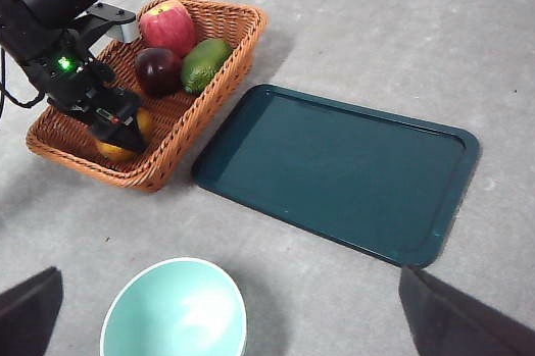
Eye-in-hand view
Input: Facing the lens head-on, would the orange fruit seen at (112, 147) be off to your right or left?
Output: Right.
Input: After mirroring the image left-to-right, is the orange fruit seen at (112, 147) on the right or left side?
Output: Right.
